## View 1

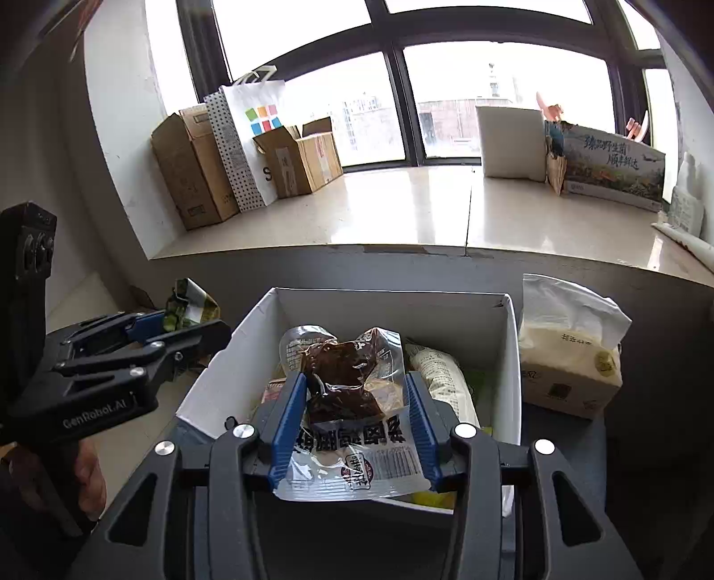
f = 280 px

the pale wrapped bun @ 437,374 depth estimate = 22.6 cm
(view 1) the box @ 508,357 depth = 21.7 cm
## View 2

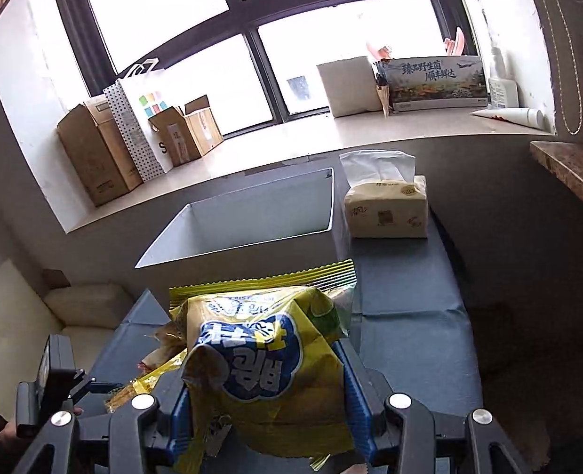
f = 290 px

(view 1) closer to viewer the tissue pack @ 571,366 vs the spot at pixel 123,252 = The tissue pack @ 571,366
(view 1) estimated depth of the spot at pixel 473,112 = 59.9 cm
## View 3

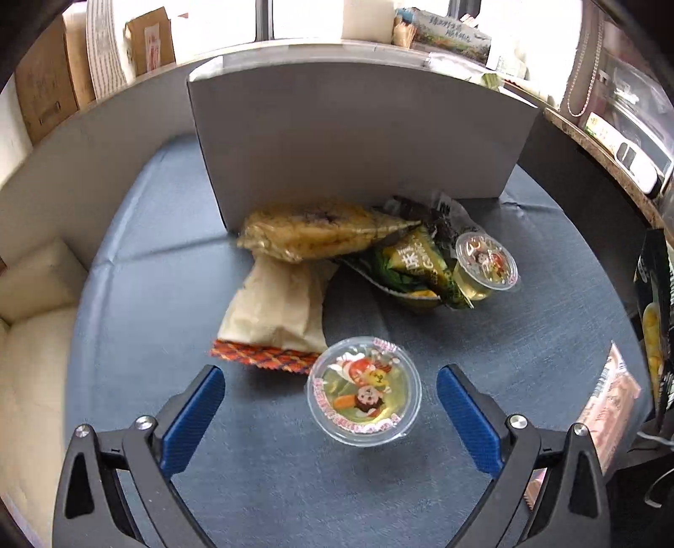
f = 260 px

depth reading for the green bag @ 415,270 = 12.4 cm
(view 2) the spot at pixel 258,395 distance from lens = 8.5 cm
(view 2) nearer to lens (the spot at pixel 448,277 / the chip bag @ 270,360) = The chip bag @ 270,360
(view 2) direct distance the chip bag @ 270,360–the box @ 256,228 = 47.4 cm
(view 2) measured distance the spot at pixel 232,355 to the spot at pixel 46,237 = 127.2 cm
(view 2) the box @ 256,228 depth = 55.2 cm
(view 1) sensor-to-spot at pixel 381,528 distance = 20.1 cm
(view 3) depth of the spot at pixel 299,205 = 16.2 cm
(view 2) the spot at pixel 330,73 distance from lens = 77.0 cm
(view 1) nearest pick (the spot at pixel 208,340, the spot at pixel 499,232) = The spot at pixel 208,340
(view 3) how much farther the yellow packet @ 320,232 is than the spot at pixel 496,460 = 7.5 cm
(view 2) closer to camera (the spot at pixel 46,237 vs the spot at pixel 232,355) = The spot at pixel 232,355
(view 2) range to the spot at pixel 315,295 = 11.0 cm
